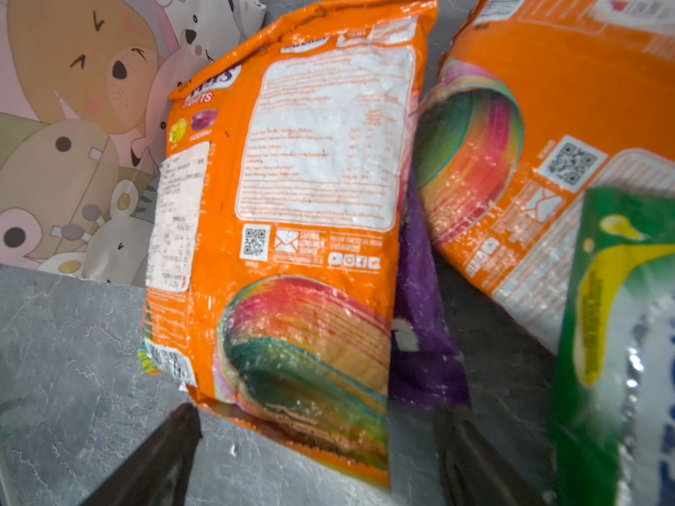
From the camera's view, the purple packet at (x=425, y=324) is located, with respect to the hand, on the right.
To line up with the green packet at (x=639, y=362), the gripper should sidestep right.
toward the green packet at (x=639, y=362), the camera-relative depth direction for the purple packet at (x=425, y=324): closer
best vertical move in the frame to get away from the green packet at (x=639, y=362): down
